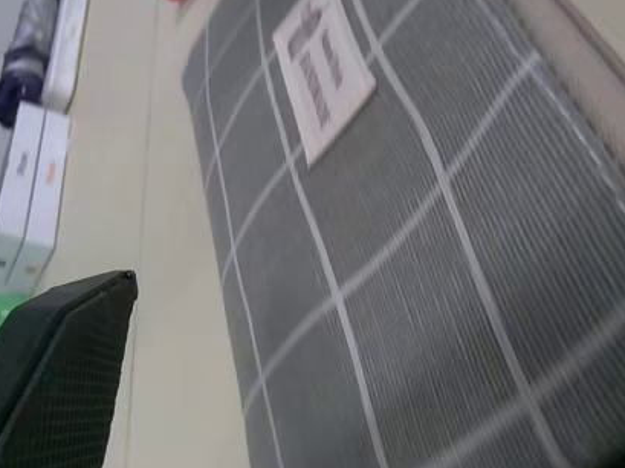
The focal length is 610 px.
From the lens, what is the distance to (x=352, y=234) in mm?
118

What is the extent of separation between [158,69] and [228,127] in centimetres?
21.4

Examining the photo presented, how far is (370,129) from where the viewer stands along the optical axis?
121 mm

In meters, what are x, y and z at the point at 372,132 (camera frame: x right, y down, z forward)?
(0.012, -0.020, 0.120)

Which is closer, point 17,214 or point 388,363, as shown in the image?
point 388,363

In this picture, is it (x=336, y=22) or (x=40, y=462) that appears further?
(x=336, y=22)

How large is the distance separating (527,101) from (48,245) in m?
0.49

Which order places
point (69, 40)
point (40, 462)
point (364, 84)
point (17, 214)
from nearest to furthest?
1. point (40, 462)
2. point (364, 84)
3. point (17, 214)
4. point (69, 40)

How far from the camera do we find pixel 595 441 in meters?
0.07

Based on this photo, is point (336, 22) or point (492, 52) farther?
point (336, 22)

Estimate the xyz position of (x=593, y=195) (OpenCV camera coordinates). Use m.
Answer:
(0.033, -0.005, 0.073)

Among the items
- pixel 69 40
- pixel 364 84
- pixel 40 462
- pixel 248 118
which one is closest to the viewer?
pixel 40 462

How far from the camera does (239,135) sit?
0.572 feet

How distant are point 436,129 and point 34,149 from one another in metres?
0.53

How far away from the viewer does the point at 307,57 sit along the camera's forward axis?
15.0 cm

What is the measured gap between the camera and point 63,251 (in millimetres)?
478

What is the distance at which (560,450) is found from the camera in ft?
0.24

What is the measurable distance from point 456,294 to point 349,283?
2.9cm

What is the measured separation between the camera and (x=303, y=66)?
151 mm

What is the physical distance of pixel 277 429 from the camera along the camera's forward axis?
0.417ft

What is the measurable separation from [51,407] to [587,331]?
0.203ft

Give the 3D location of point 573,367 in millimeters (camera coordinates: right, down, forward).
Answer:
(31, 16, 71)
